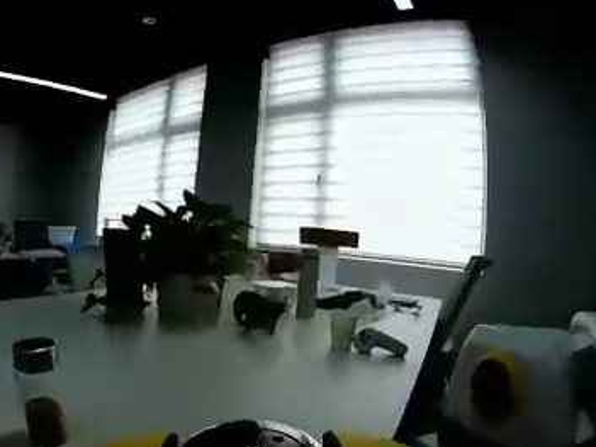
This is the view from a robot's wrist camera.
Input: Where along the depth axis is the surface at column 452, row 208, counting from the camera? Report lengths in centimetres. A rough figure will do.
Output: around 212 cm
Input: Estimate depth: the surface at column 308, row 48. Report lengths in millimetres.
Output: around 2699 mm
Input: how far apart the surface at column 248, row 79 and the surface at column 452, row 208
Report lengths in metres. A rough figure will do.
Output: around 1.93 m
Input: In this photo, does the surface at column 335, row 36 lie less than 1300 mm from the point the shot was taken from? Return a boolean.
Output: false
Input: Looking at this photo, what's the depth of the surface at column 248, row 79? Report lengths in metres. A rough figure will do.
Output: around 2.87 m
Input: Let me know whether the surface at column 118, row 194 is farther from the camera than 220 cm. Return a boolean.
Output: true
